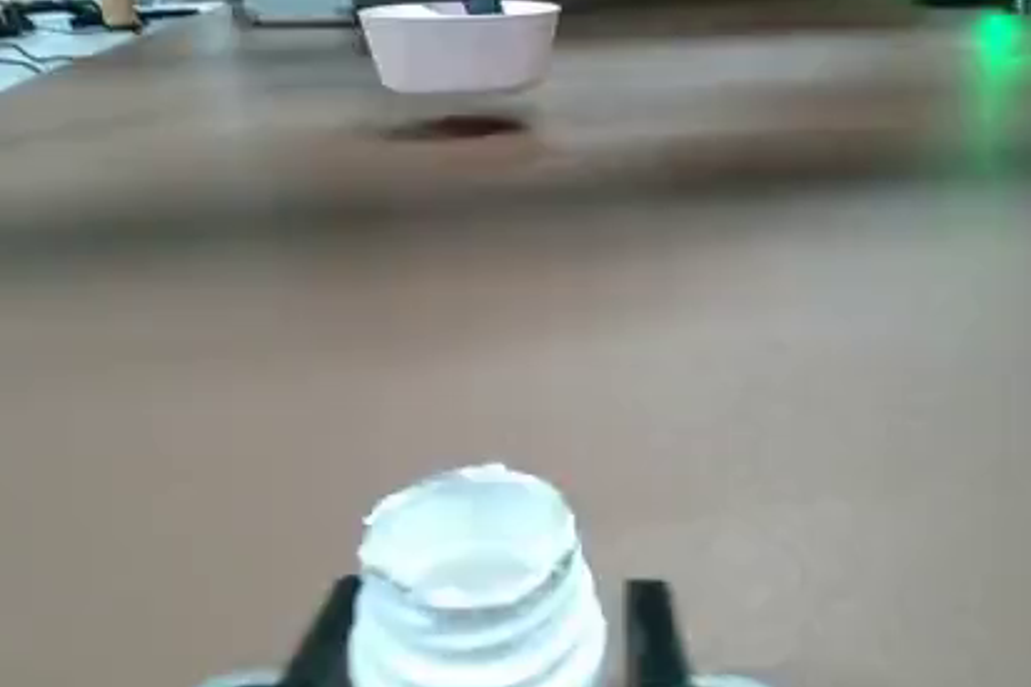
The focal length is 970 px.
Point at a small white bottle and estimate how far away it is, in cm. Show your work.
Position in the image: (478, 650)
Opposite edges: (353, 679), (602, 679)
Size in the image = 602 - 353 = 249 px
Real size ≈ 3.2 cm
Distance from the camera = focal length · real size / size in the image = 970 · 3.2 / 249 = 12.5 cm
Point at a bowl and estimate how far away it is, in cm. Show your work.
Position in the image: (433, 46)
Opposite edges: (371, 50), (551, 45)
Size in the image = √((551 - 371)² + (50 - 45)²) = 180 px
Real size ≈ 10.2 cm
Distance from the camera = focal length · real size / size in the image = 970 · 10.2 / 180 = 55.0 cm
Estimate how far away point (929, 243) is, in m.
0.369
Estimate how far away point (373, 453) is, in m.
0.248
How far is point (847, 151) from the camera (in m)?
0.501
